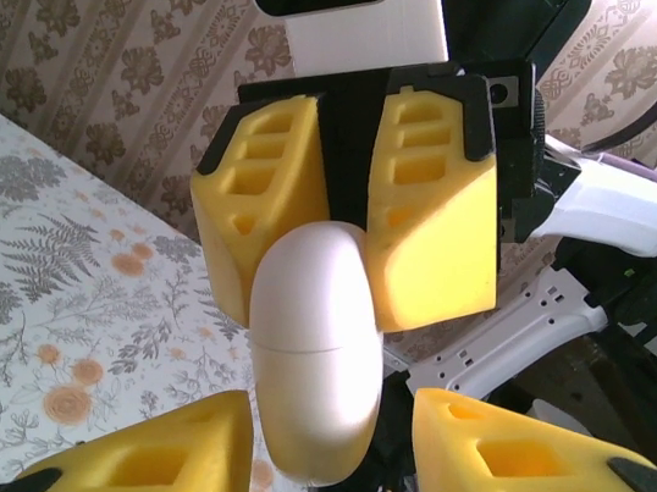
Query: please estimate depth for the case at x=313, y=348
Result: roughly 75 mm
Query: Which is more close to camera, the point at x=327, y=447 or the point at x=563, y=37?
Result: the point at x=327, y=447
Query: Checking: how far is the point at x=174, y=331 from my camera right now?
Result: roughly 566 mm
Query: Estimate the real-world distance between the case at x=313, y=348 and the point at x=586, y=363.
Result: roughly 1866 mm
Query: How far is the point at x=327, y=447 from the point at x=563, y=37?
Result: roughly 219 mm
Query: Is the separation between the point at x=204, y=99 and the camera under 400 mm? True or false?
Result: false
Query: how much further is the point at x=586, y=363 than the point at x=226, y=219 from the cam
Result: roughly 1563 mm
